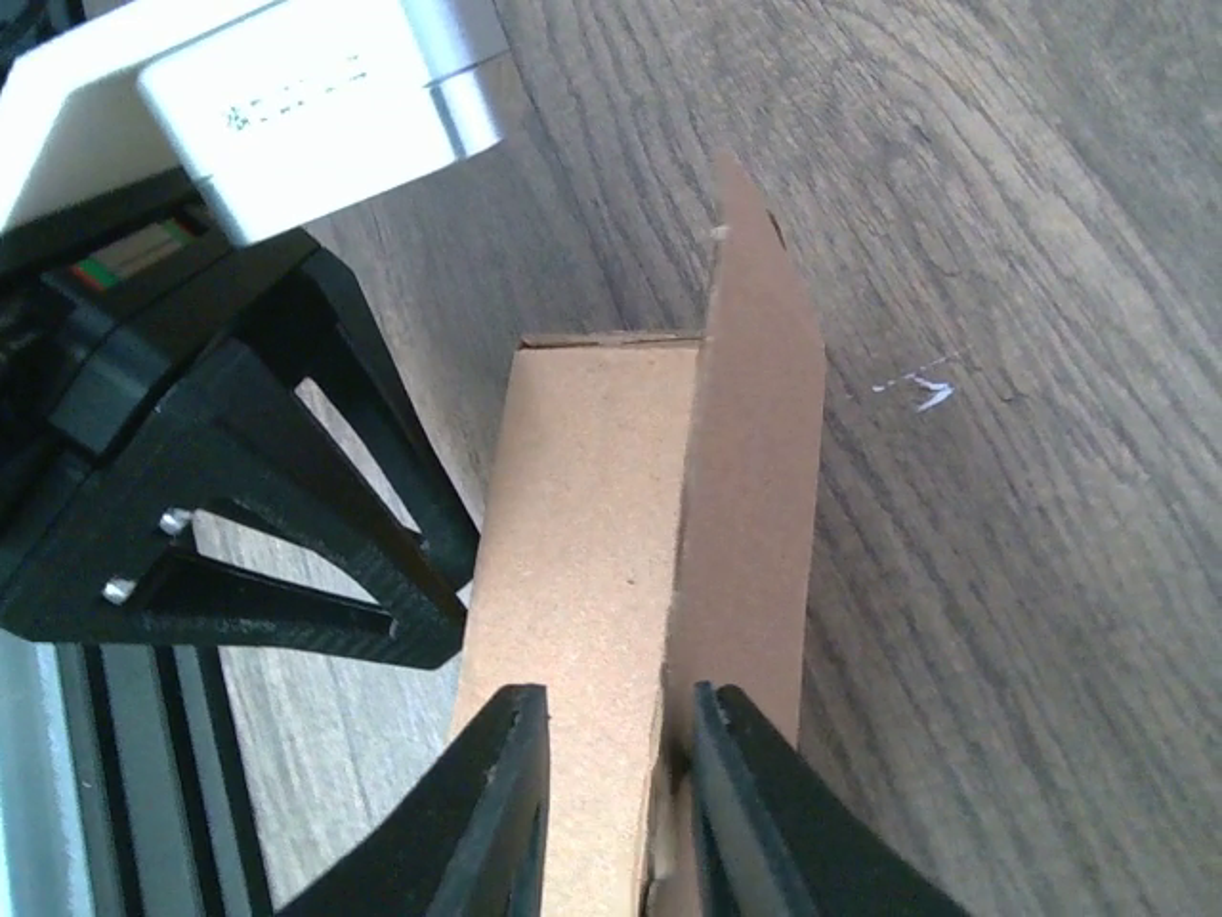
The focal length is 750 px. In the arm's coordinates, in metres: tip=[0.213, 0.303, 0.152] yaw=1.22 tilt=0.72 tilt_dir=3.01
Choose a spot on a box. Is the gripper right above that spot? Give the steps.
Box: pixel (592, 533)
Spot straight below the gripper: (666, 706)
Offset right in the picture ≈ -0.014 m
Offset up in the picture ≈ 0.033 m
Picture right, in the arm's axes = (cos(yaw), sin(yaw)) = (cos(1.22), sin(1.22)) = (0.344, 0.939)
Picture up, in the arm's axes = (-sin(yaw), cos(yaw)) = (-0.939, 0.344)
Move = offset right × picture right + offset up × picture up = -0.014 × (0.344, 0.939) + 0.033 × (-0.939, 0.344) = (-0.036, -0.002) m
New position = tip + move = (0.213, 0.303) + (-0.036, -0.002) = (0.177, 0.301) m
Distance to move = √((-0.036)² + (-0.002)²) = 0.036 m
Lined up (within 0.02 m)? 0.036 ≥ 0.02, so no
